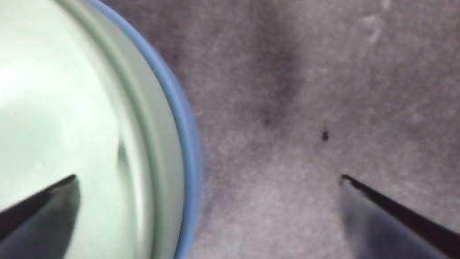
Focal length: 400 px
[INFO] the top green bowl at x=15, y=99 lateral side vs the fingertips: left
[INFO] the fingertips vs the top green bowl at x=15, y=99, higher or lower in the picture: lower
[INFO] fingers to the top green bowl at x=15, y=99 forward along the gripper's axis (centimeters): 4
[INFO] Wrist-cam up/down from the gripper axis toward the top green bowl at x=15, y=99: up
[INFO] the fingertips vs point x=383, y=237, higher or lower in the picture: higher
